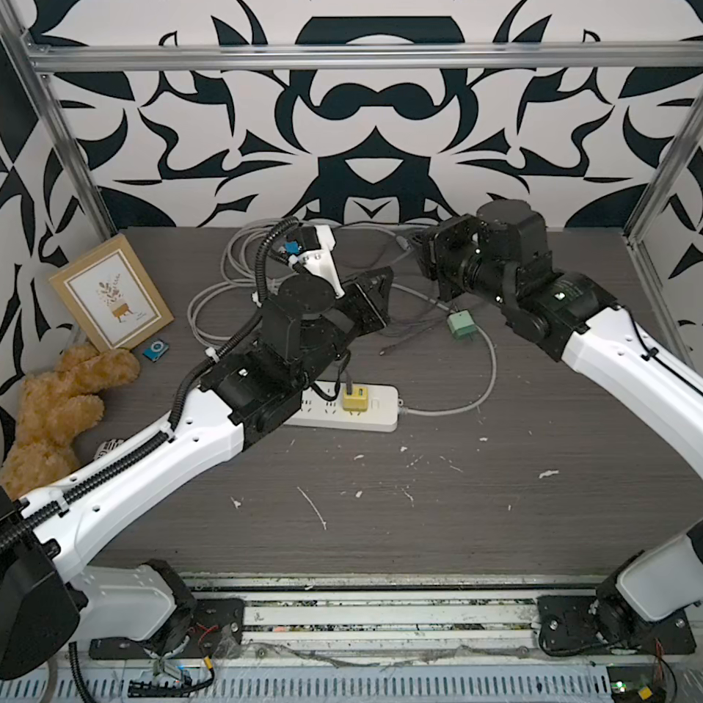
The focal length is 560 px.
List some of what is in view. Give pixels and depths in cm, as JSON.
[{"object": "wooden picture frame", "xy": [107, 292], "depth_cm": 98.5}]
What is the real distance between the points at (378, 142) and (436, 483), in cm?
64.1
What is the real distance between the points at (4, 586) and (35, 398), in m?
0.55
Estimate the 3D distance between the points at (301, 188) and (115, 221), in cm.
43.1
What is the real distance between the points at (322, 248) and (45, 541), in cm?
38.2
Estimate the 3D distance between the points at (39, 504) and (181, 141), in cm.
82.1
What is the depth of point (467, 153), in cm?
111.5
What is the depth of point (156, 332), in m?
1.04
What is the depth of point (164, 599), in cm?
62.5
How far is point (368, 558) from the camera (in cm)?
81.7
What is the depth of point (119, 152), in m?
1.10
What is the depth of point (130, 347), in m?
1.02
